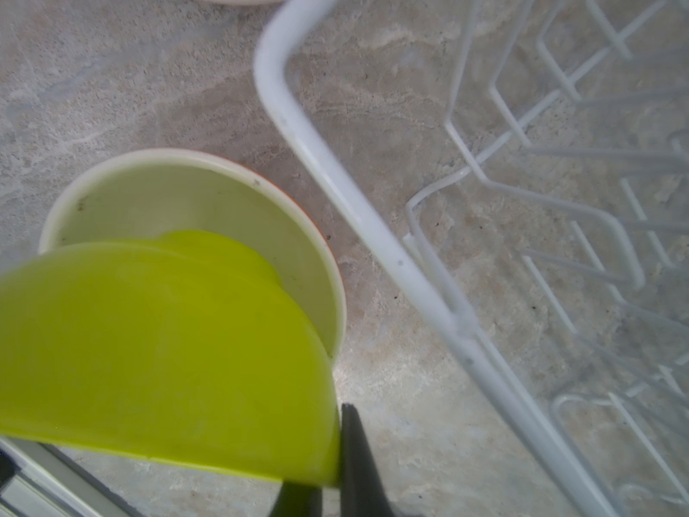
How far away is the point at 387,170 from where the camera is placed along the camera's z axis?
0.16 m

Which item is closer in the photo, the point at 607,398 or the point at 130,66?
the point at 130,66

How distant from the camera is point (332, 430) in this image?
0.246 ft

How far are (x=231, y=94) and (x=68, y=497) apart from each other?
0.28 meters

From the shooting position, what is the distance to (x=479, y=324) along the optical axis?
178 millimetres

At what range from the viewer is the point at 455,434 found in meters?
0.19

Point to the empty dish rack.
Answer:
(383, 241)

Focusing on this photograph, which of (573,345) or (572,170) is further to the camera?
(573,345)

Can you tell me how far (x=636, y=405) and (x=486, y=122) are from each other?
0.19 meters

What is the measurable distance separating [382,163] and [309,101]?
4.9 cm

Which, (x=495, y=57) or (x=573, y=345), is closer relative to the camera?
(x=495, y=57)

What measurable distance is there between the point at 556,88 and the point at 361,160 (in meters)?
0.10

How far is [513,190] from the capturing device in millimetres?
161

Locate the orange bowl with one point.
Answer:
(188,197)

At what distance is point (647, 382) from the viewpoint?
0.621 ft

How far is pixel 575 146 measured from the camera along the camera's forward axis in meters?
0.16

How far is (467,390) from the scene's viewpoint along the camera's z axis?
187 millimetres

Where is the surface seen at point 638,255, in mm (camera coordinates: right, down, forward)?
(165, -1, 173)

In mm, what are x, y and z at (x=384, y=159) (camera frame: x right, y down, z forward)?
(21, -50, 158)
